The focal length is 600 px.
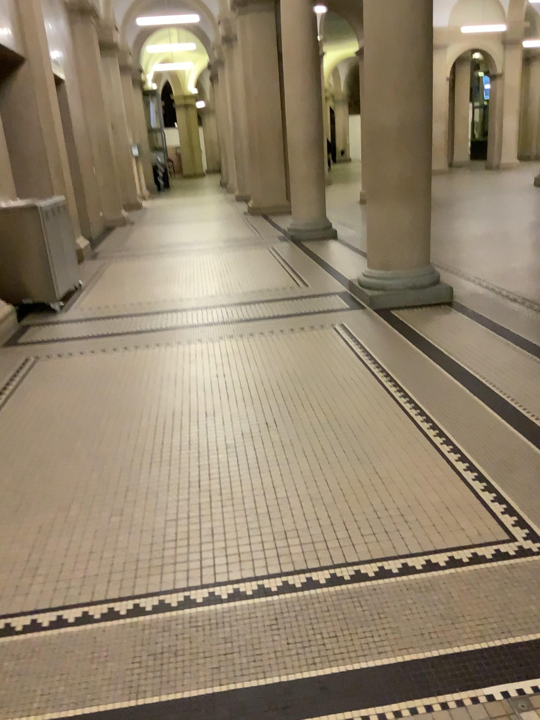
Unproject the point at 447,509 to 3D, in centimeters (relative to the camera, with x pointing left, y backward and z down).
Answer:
(-67, -223, 59)

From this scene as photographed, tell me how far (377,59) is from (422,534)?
153 inches

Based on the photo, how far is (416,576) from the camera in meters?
1.91

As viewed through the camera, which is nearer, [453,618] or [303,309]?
[453,618]

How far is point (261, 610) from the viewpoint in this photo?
71.7 inches

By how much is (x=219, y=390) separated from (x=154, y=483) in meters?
1.01

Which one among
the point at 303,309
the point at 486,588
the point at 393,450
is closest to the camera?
the point at 486,588

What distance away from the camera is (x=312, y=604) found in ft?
6.00

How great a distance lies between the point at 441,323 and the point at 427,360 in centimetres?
82

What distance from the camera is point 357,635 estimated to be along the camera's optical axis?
1.70 metres

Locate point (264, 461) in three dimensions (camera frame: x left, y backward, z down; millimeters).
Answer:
(20, -2688, 492)

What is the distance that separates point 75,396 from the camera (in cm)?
362

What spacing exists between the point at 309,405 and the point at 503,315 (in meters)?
2.02

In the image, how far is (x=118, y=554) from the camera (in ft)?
6.98

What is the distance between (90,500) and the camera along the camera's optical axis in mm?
2488

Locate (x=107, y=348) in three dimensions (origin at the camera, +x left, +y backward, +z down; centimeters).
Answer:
(123, -451, -3)

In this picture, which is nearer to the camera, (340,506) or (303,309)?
(340,506)

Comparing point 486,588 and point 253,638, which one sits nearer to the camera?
point 253,638

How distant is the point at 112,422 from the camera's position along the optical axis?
127 inches

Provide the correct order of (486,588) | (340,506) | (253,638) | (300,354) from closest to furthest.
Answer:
(253,638) → (486,588) → (340,506) → (300,354)

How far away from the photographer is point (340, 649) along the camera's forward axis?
5.43 ft

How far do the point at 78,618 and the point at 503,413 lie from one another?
2.12 m

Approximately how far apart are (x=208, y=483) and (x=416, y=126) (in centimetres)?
347
